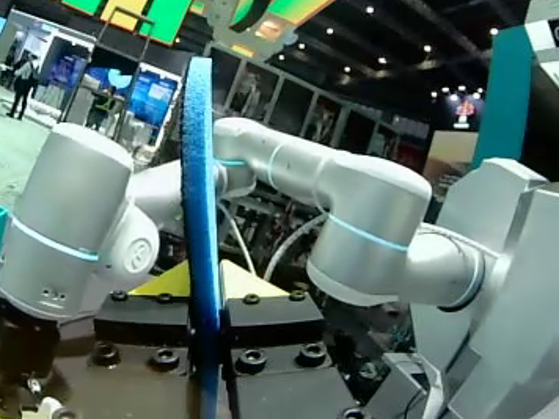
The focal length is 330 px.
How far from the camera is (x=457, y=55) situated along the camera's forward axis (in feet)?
19.904

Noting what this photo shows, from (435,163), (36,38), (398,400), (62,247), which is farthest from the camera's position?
(435,163)

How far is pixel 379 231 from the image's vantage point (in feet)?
1.272

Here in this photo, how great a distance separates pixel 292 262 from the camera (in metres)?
3.243

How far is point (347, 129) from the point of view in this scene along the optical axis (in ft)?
8.698

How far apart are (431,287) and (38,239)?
48.7 centimetres

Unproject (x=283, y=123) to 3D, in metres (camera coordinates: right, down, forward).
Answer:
(0.035, -0.642, 2.436)

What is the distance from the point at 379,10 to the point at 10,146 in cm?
712.6

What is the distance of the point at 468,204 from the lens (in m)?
0.534

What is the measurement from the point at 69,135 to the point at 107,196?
6.7 cm

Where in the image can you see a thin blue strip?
[200, 284]

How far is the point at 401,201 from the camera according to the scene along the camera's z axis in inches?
14.90

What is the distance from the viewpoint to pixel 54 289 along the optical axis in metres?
0.247

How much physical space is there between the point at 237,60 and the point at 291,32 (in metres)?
5.428

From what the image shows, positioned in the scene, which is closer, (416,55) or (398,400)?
(398,400)

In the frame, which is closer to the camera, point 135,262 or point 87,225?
point 87,225

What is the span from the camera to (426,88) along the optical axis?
7.245 m

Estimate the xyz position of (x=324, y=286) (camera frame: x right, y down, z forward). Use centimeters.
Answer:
(5.8, 9.9, 41.6)
